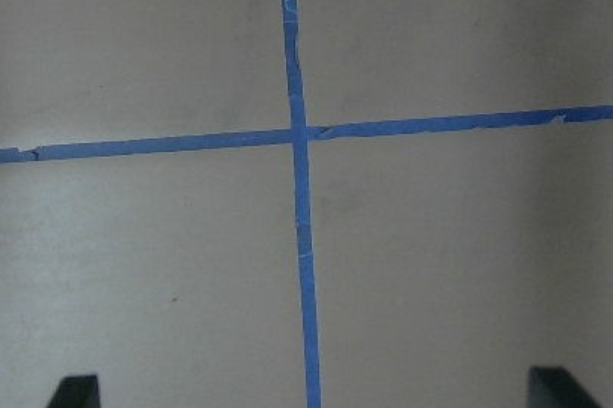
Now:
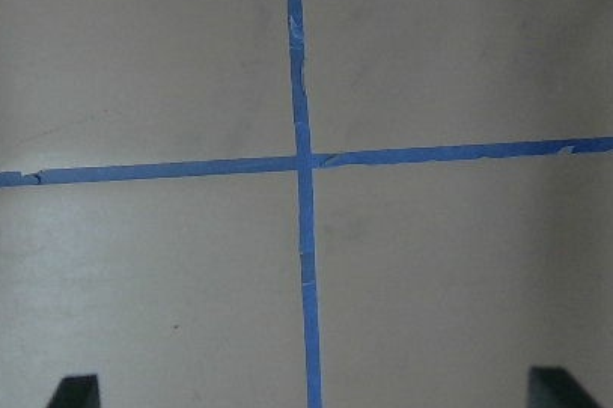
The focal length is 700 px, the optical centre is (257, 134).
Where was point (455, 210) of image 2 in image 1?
[449, 180]
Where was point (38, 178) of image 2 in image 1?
[35, 154]
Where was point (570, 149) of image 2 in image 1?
[561, 119]
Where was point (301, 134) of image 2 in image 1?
[296, 107]
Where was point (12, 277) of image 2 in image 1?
[11, 253]
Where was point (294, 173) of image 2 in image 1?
[289, 146]
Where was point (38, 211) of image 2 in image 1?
[36, 187]
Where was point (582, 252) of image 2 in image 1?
[574, 220]
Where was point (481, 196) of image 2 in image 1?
[474, 166]
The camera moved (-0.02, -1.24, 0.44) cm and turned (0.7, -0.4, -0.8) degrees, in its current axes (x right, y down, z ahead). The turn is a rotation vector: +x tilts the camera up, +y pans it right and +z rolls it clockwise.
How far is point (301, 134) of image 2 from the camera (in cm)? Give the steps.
Match in image 1: (296, 107)
Lens distortion: small
Without the rotation = (296, 107) rotated by (-0.7, 0.4, 0.8) degrees = (301, 116)
Shift in y = 116 - 134 = -18 px
Pixels from centre = 116 - 134 = -18 px
Depth = (focal length * move down - pixels from centre * move ahead) / shift = (700 * (-1.24) - (-18) * 0.44) / (-18) = (-868 - (-7.92)) / (-18) = -860.08 / (-18) = 47.8 cm
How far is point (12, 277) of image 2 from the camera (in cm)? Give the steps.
Match in image 1: (11, 253)
Lens distortion: small
Without the rotation = (11, 253) rotated by (-0.7, 0.4, 0.8) degrees = (14, 258)
Shift in y = 258 - 277 = -19 px
Pixels from centre = 258 - 134 = 124 px
Depth = (focal length * move down - pixels from centre * move ahead) / shift = (700 * (-1.24) - 124 * 0.44) / (-19) = (-868 - 54.56) / (-19) = -922.56 / (-19) = 48.6 cm
